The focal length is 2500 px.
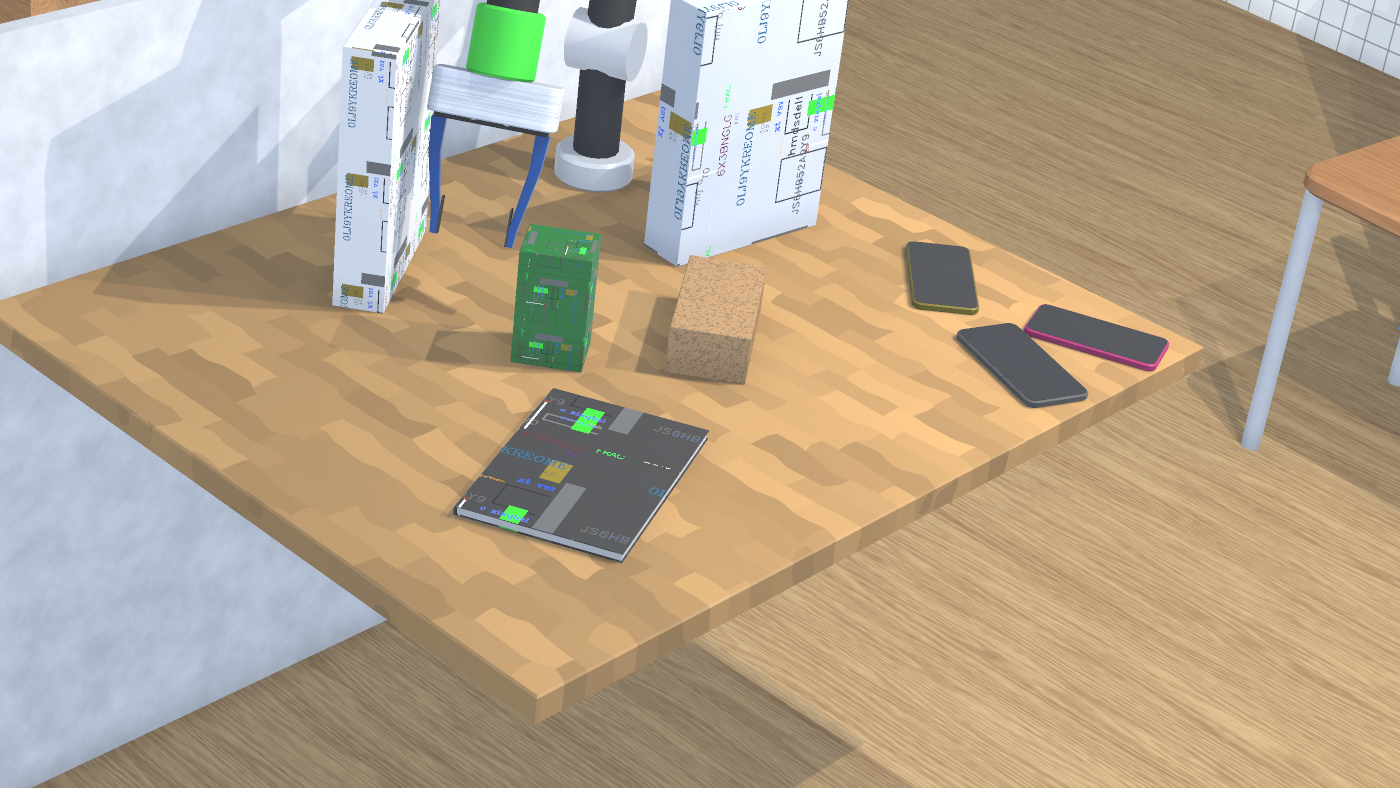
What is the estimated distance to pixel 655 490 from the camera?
2.294 metres

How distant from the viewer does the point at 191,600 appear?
2899 mm

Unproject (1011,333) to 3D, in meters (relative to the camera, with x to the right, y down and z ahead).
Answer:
(0.328, -0.064, 2.637)

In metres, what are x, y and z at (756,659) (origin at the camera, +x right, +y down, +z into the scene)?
(0.072, 0.339, 3.198)

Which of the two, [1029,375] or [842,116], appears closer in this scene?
[1029,375]

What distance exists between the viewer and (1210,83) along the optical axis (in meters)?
5.057

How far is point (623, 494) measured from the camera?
7.486 ft

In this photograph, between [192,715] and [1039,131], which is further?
[1039,131]

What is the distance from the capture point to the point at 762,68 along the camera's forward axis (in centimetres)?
264.8

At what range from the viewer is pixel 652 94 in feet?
10.149

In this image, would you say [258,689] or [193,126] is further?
[258,689]

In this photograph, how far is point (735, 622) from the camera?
10.704 ft

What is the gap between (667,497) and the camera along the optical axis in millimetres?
2303

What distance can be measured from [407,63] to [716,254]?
0.446 m

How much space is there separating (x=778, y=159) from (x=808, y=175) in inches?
2.34

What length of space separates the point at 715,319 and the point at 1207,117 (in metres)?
2.638

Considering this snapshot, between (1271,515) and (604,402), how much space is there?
5.050ft
